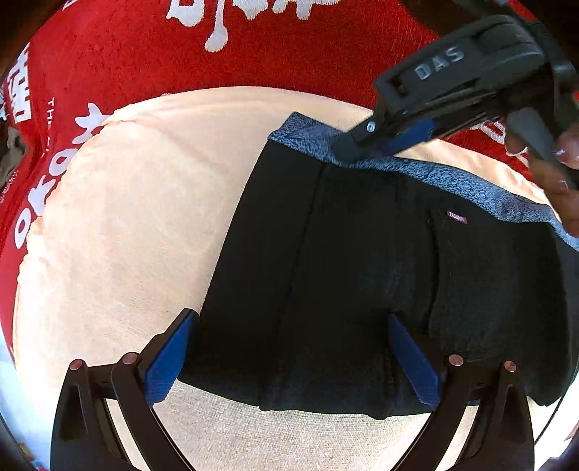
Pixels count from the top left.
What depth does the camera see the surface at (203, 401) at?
10.3 centimetres
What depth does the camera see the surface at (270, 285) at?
12.5 centimetres
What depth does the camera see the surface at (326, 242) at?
13.4 centimetres
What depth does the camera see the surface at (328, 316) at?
11.7 centimetres
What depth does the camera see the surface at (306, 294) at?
12.3 centimetres
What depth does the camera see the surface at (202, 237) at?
14.3 centimetres
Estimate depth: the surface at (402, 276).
12.4 centimetres
